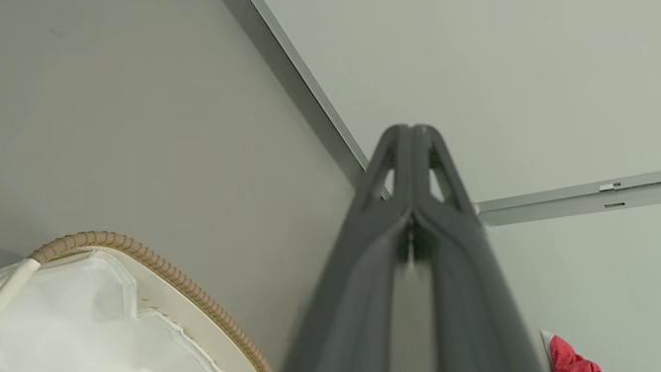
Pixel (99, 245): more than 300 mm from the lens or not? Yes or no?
Yes.
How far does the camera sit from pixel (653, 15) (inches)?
About 22.2 in from the camera.
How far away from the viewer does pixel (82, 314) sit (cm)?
45.8 cm.
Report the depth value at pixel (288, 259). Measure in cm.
The depth is 79.7 cm.
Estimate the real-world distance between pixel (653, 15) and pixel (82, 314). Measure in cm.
approx 73.1 cm
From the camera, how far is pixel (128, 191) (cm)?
It's about 58.6 cm away.
